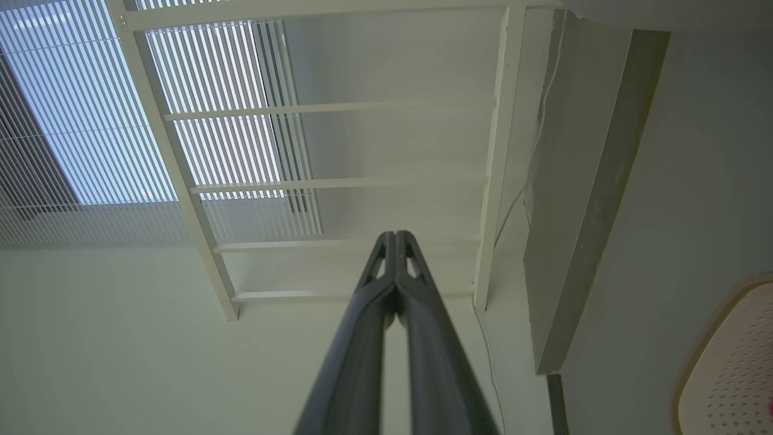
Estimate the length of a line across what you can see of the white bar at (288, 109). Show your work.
Physical span ≈ 78.6 cm
Opposite edges: (163, 116), (495, 100)
Span in the image = √((495 − 163)² + (116 − 100)²) = 332 px
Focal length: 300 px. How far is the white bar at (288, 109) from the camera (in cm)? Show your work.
Depth = focal length × physical span ÷ span in the image = 300 × 78.6 ÷ 332 = 71.0 cm
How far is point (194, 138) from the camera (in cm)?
84.6
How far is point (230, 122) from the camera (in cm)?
83.1
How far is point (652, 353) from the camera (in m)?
0.548
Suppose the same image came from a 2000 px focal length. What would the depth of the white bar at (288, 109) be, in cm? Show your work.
Depth = focal length × physical span ÷ span in the image = 2000 × 78.6 ÷ 332 = 473.5 cm
